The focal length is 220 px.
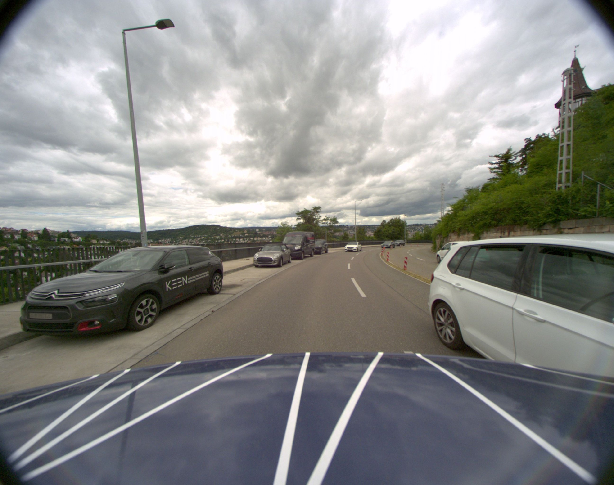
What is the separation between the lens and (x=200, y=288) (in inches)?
224

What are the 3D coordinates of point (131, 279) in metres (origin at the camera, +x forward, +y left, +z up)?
(4.28, 3.51, -0.69)

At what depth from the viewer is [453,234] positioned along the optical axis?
69.9 feet

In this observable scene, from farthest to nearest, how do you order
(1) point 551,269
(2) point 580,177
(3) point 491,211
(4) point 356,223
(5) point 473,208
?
(4) point 356,223 > (5) point 473,208 > (3) point 491,211 > (2) point 580,177 > (1) point 551,269

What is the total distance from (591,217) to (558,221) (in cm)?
113

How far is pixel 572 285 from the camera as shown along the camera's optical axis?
283 centimetres

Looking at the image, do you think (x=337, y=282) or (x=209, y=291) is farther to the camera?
(x=337, y=282)

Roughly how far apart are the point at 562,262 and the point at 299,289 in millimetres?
6251

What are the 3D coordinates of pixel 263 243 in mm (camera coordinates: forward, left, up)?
(21649, 4496, 175)

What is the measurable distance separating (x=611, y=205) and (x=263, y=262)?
14940 millimetres

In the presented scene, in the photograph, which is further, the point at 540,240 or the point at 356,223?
the point at 356,223

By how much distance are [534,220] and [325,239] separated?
107ft

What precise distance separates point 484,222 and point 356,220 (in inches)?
1341

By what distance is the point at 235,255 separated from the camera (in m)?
16.8

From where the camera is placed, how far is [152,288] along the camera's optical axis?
163 inches

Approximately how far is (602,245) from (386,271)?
7989mm

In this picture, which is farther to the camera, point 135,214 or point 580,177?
point 580,177

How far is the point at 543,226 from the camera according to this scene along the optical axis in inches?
420

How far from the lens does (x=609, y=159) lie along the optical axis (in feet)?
31.4

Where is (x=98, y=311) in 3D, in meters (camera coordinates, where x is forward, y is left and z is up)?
(3.30, 3.21, -1.01)

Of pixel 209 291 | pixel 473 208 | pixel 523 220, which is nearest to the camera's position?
pixel 209 291

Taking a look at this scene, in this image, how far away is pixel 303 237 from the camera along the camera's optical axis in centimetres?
1903

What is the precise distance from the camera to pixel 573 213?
996cm
